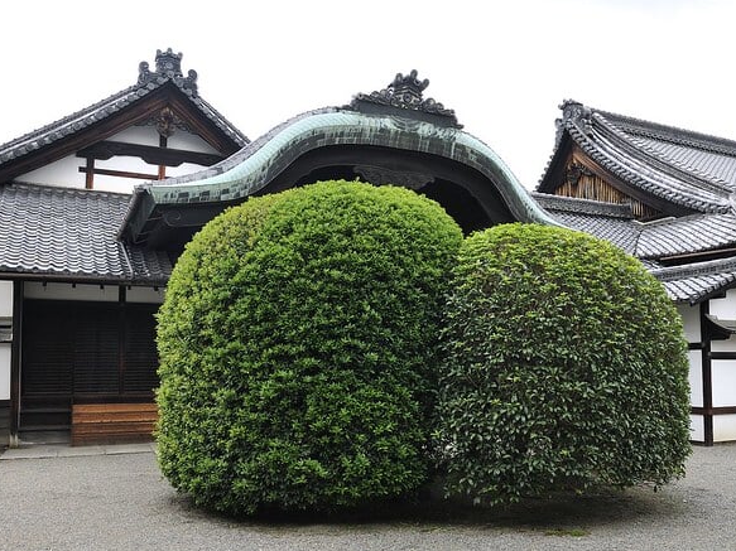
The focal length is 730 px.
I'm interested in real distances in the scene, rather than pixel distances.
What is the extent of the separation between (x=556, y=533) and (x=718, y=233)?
10.1 metres

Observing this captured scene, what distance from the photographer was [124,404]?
11886 millimetres

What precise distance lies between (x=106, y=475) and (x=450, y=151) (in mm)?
5636

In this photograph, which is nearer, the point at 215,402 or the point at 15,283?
the point at 215,402

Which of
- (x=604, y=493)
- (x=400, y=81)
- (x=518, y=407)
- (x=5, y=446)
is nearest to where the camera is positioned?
(x=518, y=407)

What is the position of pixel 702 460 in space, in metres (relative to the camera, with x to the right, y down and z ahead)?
(4.64, 2.57, 9.73)

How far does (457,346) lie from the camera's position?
239 inches

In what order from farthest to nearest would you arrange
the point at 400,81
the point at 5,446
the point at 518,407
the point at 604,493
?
1. the point at 5,446
2. the point at 400,81
3. the point at 604,493
4. the point at 518,407

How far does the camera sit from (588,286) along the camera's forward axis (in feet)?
20.1

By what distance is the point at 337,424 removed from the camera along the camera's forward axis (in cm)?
575

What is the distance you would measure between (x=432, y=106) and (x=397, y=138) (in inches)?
22.8

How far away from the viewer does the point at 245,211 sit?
21.4 feet

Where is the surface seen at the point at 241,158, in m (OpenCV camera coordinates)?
(-1.53, -1.42, 9.21)

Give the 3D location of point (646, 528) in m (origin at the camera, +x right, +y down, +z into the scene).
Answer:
(2.25, 2.04, 5.65)

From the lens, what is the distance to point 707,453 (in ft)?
34.7

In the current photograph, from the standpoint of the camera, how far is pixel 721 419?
11652 mm

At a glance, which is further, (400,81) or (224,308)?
(400,81)

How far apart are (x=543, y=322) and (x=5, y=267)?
739 cm

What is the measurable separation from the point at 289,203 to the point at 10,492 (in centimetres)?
434

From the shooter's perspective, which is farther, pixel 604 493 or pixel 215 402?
pixel 604 493

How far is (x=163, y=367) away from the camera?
692 cm

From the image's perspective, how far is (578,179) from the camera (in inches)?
781

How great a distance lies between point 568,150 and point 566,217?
13.8 ft
